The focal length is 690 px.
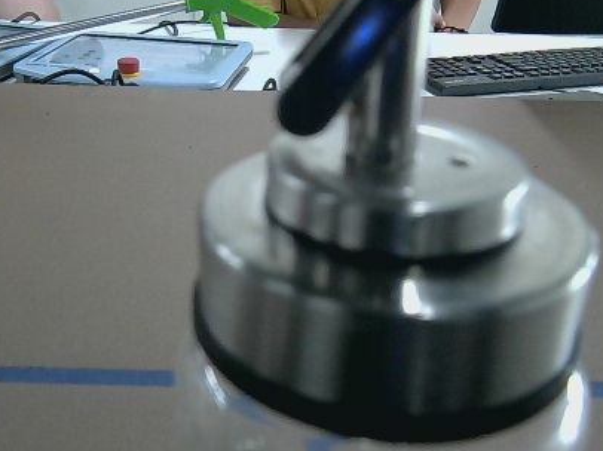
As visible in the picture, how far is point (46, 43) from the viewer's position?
40.15 inches

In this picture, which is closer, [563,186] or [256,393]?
[256,393]

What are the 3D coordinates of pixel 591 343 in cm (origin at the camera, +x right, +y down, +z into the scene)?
(14.1, 5.7, 34.0)

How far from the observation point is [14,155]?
49.7cm

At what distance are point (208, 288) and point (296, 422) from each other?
0.019 m

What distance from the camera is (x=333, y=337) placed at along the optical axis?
0.240 ft

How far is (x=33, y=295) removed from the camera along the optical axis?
347 mm

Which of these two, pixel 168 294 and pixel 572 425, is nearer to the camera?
pixel 572 425

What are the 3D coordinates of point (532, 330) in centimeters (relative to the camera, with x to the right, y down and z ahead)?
(2.5, 1.1, 7.6)

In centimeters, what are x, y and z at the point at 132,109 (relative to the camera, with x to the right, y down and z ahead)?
(-14.7, -10.1, 59.2)

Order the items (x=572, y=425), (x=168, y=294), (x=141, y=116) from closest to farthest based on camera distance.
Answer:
(x=572, y=425), (x=168, y=294), (x=141, y=116)

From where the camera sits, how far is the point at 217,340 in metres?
0.084

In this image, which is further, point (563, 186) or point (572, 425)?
point (563, 186)

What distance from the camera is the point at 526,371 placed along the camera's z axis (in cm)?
7.8

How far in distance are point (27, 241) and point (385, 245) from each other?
0.361m

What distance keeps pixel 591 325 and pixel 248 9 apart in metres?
0.862

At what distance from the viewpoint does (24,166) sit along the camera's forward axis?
1.575ft

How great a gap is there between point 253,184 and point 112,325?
0.260 metres

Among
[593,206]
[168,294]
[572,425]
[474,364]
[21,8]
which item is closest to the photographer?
[474,364]

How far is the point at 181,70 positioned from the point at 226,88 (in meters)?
0.070

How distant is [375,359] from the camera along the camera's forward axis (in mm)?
73

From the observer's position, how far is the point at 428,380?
0.074 metres

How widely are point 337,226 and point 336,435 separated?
2.4cm
